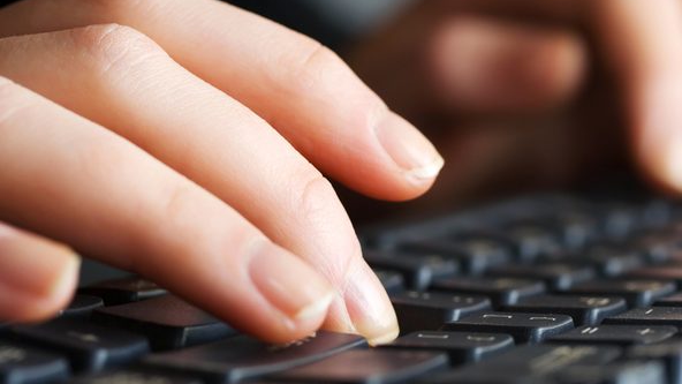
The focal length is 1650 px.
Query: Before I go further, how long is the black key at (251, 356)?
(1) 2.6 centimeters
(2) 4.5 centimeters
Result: (1)
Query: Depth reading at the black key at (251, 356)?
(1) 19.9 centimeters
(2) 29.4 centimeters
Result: (1)
